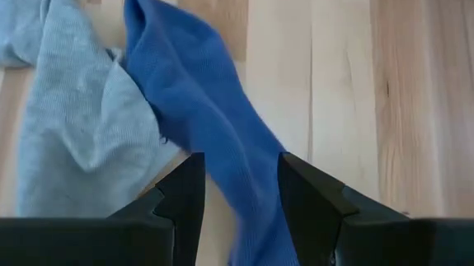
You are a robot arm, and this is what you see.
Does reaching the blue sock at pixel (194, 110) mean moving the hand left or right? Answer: Left
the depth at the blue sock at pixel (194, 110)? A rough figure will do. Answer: 13 centimeters
